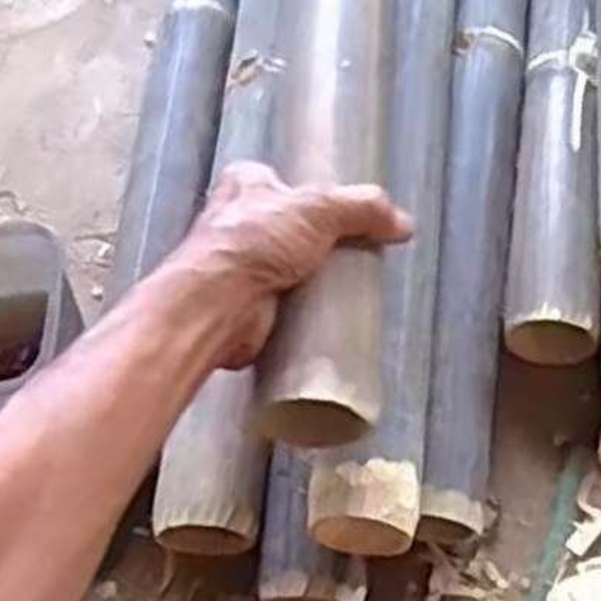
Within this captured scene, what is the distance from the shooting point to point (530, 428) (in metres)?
0.703

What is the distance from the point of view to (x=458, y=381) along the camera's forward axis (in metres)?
0.652

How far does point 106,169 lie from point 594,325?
1.298 feet

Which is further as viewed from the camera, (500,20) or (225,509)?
(500,20)

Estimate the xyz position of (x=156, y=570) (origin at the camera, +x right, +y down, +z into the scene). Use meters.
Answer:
(-0.087, 0.162, 0.680)

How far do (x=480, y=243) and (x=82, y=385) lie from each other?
13.91 inches

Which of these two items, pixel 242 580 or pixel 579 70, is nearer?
pixel 242 580

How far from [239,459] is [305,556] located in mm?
67

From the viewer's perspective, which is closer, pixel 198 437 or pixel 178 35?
pixel 198 437

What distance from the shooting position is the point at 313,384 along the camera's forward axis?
49.0cm

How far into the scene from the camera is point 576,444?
2.245 feet

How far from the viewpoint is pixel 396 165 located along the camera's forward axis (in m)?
0.678

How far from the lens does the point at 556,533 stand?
2.156 feet

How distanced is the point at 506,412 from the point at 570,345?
0.198ft

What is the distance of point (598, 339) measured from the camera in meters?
0.676

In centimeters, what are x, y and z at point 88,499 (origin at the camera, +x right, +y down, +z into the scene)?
(-7.5, 7.0, 39.6)

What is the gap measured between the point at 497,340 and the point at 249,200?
0.235 meters

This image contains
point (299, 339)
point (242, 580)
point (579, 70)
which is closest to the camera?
point (299, 339)

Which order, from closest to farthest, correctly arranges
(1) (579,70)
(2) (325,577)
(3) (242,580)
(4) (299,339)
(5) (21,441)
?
1. (5) (21,441)
2. (4) (299,339)
3. (2) (325,577)
4. (3) (242,580)
5. (1) (579,70)

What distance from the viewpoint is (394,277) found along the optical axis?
632mm

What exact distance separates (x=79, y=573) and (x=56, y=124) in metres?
0.546

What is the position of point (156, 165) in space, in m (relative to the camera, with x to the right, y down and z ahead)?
(-0.101, -0.096, 0.761)

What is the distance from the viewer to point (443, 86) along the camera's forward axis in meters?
0.730
